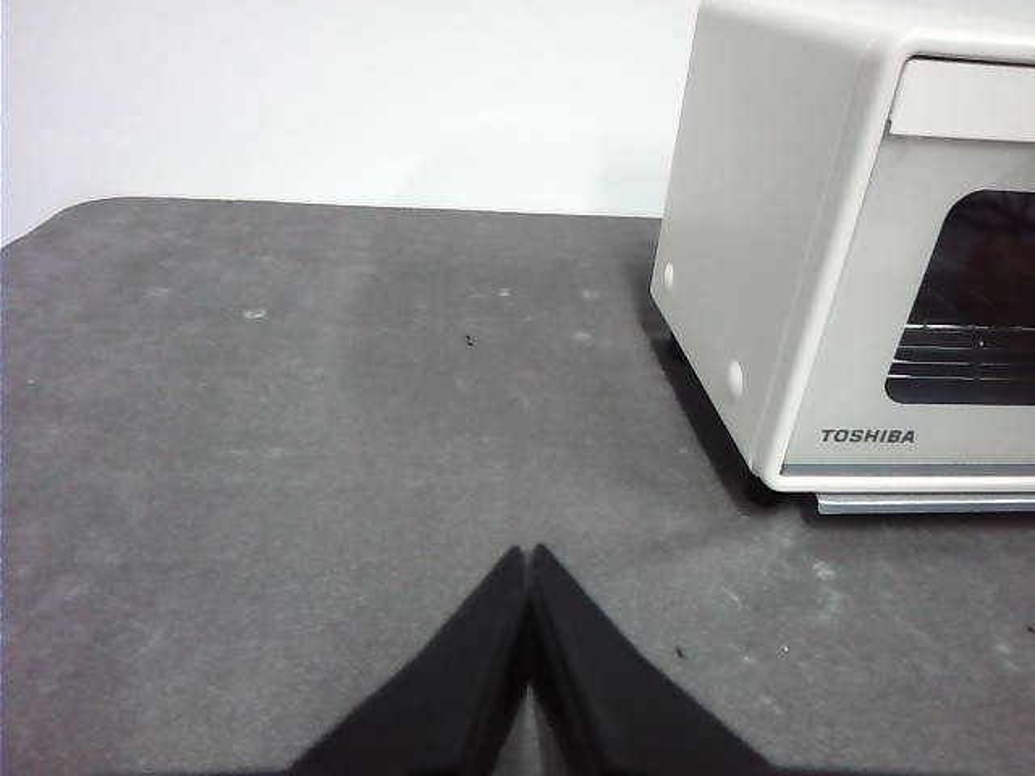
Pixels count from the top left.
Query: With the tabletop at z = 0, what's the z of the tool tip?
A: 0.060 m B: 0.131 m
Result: B: 0.131 m
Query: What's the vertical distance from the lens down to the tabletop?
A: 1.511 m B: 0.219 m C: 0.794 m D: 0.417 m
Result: B: 0.219 m
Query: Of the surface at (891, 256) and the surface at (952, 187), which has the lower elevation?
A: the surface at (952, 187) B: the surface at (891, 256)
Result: B: the surface at (891, 256)
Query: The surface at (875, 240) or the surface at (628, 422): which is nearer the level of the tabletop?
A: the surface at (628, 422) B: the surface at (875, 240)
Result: A: the surface at (628, 422)
